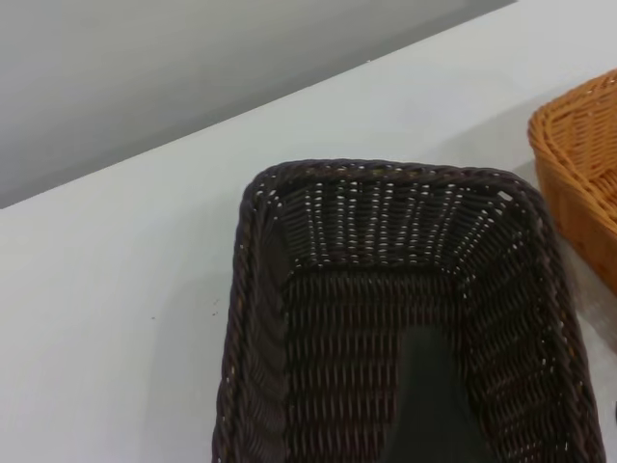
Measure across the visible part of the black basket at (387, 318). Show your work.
Actual size ≈ 20.5 cm
Edges: (228, 311), (574, 311)
Size in the image = 574 - 228 = 346 px
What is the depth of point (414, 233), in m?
0.448
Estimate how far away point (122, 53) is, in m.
0.538
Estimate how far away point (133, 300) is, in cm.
46.6
